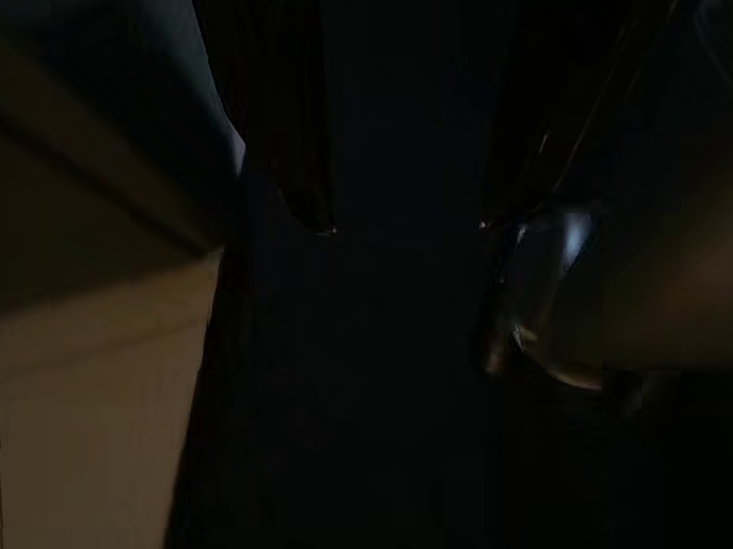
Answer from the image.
Q: Identify the one closer to the camera: the spot at (126, 334) or the spot at (276, 150).
A: spot at (276, 150)
Q: Depth-wise, which is further back, the spot at (141, 335) or the spot at (558, 137)?
A: spot at (141, 335)
Q: From this vantage point, how far off is the spot at (291, 127) in metres? No need to be exact. Just the number.
A: 0.07
Q: Measure the straight-line distance from the spot at (141, 284) to the spot at (558, 137). [metres] No need to be exact. Just the number.
A: 0.90
Q: Range to the spot at (174, 313) in metres? No need to be exact. Just the number.
A: 0.85
Q: Next, the distance between the spot at (141, 335) and the spot at (291, 127). [metres] No need to be exact. Just the number.
A: 0.86
